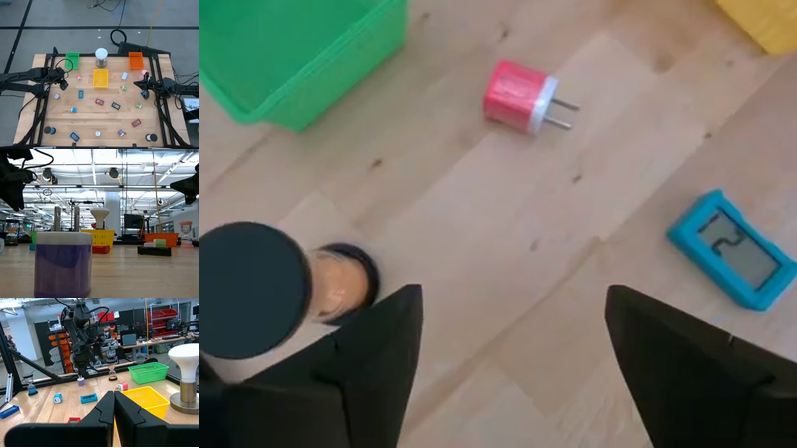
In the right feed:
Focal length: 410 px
### how far is the pink plug at (518, 98) off the gripper centerline, left or right?
1.2 centimeters to the right

### Would a 1 centimeter advance of the TCP along its approach vector fall short of the small hourglass at (274, 285)?
A) Yes
B) No
A

### lateral offset of the small hourglass at (274, 285) from the gripper fingers?
A) 7.7 centimeters to the left
B) 7.7 centimeters to the right
A

